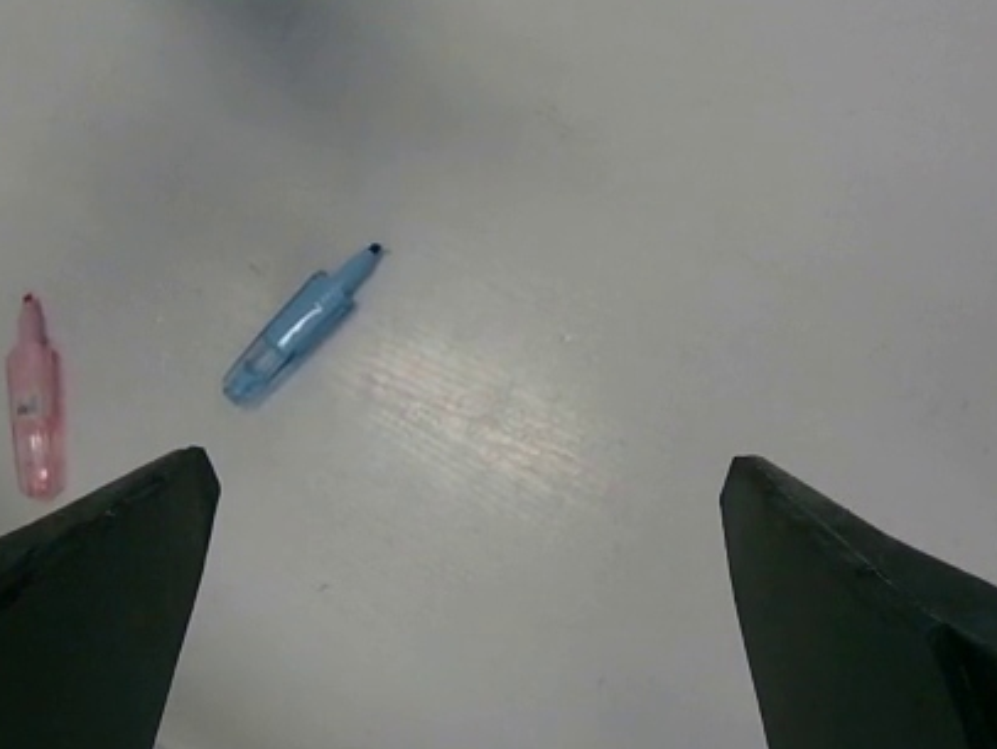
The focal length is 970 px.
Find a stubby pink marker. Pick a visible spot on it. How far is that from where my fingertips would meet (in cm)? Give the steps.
Where the fingertips would meet: at (462, 475), depth ≈ 14.9 cm
Stubby pink marker: at (33, 372), depth ≈ 53.3 cm
Forward = object depth − fingertip depth = 53.3 − 14.9 = 38.4 cm
Right of the fingertips ≈ -25.4 cm
Down from the fingertips ≈ -0.8 cm
Straight-line distance = √(forward² + right² + down²) = √(38.4² + (-25.4)² + (-0.8)²) = 46.0 cm
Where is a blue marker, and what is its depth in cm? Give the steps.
Pixel: (322, 303)
Opposite edges: (228, 397), (379, 246)
Apparent size = √((379 − 228)² + (397 − 246)²) = 214 px
Actual size ≈ 11.4 cm
Depth = focal length × actual size / apparent size = 970 × 11.4 / 214 = 51.7 cm
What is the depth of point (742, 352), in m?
0.48
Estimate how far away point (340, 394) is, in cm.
51.0
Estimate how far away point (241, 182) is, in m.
0.55
